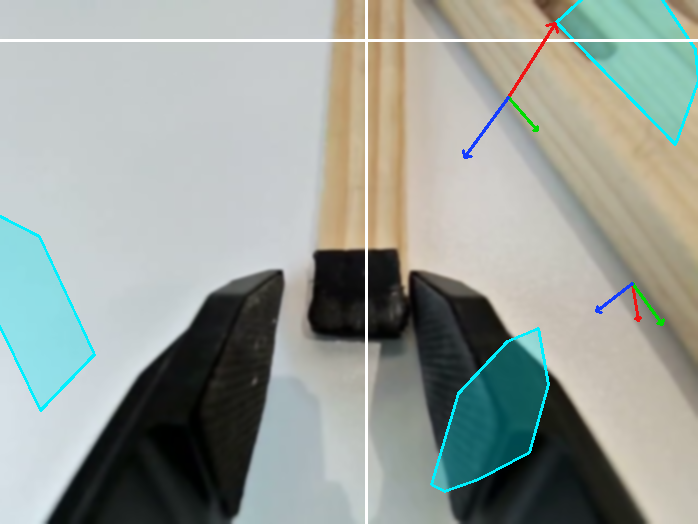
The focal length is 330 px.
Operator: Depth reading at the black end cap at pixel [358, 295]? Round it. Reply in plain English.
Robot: Estimated at 0.09 metres.
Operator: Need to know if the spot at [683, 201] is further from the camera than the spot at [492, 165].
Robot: no
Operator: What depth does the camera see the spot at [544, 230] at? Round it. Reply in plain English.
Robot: Depth: 0.11 metres.
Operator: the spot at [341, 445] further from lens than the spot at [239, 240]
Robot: no
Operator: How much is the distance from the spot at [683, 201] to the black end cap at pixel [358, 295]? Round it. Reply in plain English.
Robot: About 0.09 metres.
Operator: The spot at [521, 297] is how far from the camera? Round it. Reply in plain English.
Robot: 0.10 metres.
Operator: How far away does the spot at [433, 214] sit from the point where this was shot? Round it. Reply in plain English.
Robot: I'd estimate 0.12 metres.
